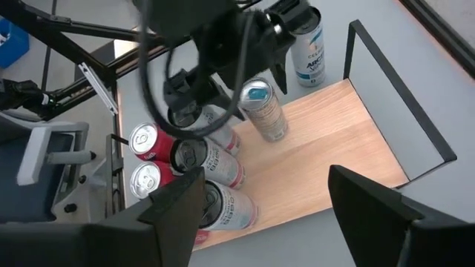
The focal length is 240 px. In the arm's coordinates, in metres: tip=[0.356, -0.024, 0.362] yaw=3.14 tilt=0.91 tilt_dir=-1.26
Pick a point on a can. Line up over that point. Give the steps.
Can: at (260, 104)
Going straight down, the gripper lands at: (322, 237)
Error right in the picture ≈ -0.041 m
Error up in the picture ≈ 0.149 m
Picture right, in the arm's axes = (cos(yaw), sin(yaw)) = (cos(3.14), sin(3.14)) = (-1.000, 0.002)
Picture up, in the arm's axes = (-sin(yaw), cos(yaw)) = (-0.002, -1.000)
Move = error right × picture right + error up × picture up = -0.041 × (-1.000, 0.002) + 0.149 × (-0.002, -1.000) = (0.041, -0.149) m
Target = tip + move = (0.356, -0.024) + (0.041, -0.149) = (0.397, -0.173) m
Length of the move = √(0.041² + (-0.149)²) = 0.155 m
Lined up to begin with (within 0.02 m)? 0.155 ≥ 0.02, so no
